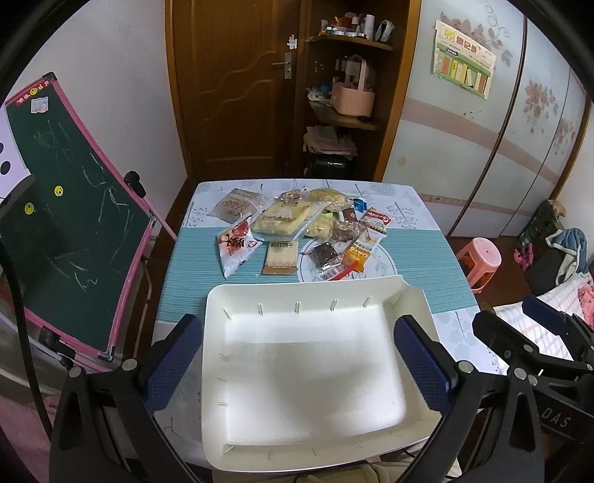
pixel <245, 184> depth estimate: 58.9 centimeters
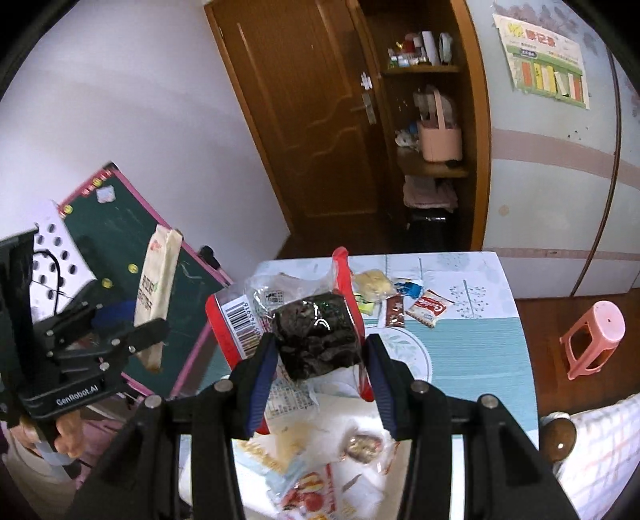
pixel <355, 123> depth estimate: 121.3 centimeters
